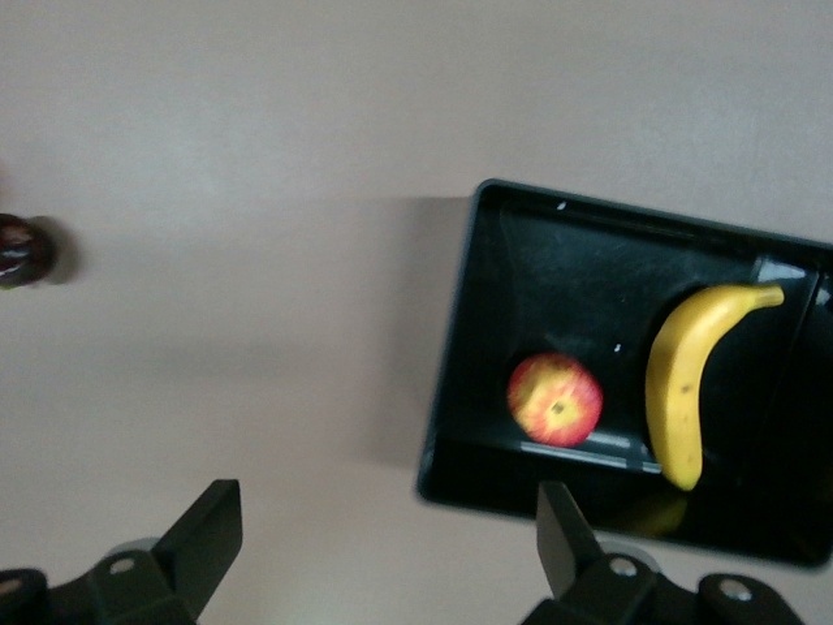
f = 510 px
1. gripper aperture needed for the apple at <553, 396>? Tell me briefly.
7.7 centimetres, roughly.
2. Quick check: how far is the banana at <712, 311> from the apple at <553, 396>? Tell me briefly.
About 14.5 centimetres.
